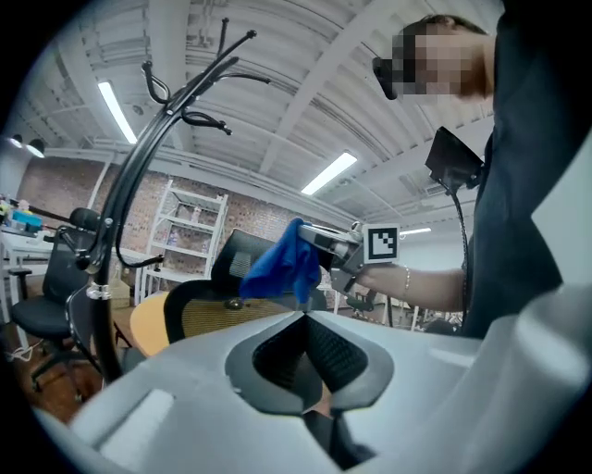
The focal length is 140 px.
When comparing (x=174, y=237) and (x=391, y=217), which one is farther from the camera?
(x=391, y=217)

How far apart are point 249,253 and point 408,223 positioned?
4.56 metres

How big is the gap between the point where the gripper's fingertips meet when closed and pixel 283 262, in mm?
152

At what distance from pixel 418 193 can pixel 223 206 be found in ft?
12.81

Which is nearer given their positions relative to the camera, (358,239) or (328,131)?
(358,239)

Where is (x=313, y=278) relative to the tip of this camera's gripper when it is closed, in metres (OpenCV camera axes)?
(0.018, 0.022, 0.160)

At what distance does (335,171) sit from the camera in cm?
176.8

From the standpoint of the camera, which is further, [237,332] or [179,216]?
[179,216]

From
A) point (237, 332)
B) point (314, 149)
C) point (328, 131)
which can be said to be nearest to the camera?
point (237, 332)

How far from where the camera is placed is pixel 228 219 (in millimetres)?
2632

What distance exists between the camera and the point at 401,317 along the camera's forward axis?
9.859 ft

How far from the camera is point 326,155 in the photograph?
7.177ft

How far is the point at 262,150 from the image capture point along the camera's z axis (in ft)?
7.47

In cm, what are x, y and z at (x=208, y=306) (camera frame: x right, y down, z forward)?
(-20.0, 14.8, 25.9)

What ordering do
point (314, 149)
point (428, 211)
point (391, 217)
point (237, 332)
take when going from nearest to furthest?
point (237, 332) < point (314, 149) < point (428, 211) < point (391, 217)

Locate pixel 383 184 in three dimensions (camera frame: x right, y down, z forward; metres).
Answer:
(1.699, -1.123, 2.512)

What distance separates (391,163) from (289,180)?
2.05 metres

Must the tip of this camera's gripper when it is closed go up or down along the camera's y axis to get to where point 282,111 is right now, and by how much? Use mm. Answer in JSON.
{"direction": "up", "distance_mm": 1785}

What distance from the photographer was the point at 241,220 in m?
2.76

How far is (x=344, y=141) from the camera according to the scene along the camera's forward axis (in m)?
1.82

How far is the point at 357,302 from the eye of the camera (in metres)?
2.74

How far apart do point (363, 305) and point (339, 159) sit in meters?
2.76

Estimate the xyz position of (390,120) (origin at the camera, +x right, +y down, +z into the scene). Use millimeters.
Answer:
(1183, -1553, 1308)

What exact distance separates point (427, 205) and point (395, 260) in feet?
11.08

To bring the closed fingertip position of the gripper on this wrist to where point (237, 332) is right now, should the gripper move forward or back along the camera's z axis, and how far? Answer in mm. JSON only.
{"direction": "back", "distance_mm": 39}

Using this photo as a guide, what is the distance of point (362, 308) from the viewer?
103.81 inches

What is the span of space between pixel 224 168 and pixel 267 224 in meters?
1.46
